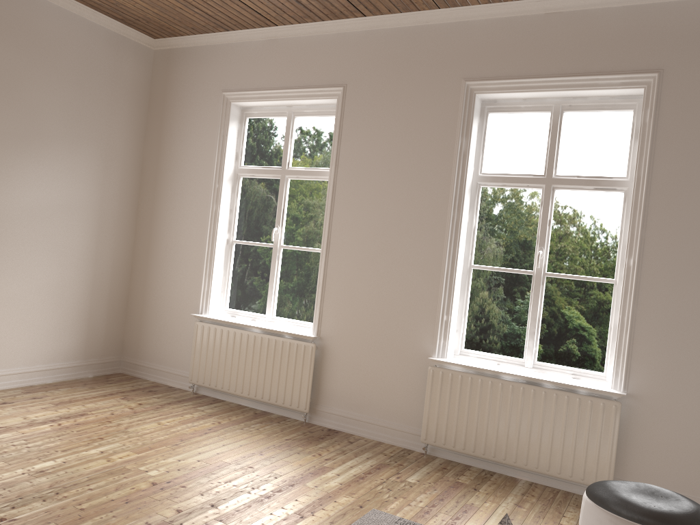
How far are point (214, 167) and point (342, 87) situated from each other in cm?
135

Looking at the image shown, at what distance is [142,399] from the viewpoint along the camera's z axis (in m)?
4.80

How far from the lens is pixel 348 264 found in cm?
458

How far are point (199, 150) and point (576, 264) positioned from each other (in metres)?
3.27

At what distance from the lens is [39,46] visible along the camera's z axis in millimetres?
4670

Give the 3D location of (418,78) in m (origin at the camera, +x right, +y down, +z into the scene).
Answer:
(0.49, -1.33, 4.37)

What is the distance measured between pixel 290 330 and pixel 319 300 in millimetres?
366

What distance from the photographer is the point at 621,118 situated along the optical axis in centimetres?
392

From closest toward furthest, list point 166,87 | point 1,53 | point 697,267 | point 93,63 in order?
point 697,267, point 1,53, point 93,63, point 166,87

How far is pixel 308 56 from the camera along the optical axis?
483 cm

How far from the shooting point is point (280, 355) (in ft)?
15.5

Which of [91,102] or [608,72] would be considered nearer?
[608,72]

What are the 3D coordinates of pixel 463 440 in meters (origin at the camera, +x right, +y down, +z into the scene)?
(0.75, 1.18, 4.02)

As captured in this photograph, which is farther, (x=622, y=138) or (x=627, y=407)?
(x=622, y=138)

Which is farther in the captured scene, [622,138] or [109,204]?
[109,204]

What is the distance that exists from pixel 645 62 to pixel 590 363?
190 cm

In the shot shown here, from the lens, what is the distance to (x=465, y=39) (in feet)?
13.8

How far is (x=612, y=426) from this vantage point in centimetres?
360

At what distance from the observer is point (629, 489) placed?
2640mm

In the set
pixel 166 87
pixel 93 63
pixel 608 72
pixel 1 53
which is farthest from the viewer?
pixel 166 87

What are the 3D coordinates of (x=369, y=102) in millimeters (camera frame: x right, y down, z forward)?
(146, -1199, 4554)

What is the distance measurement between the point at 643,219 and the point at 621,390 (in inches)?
40.9

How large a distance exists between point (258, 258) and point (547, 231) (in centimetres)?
242
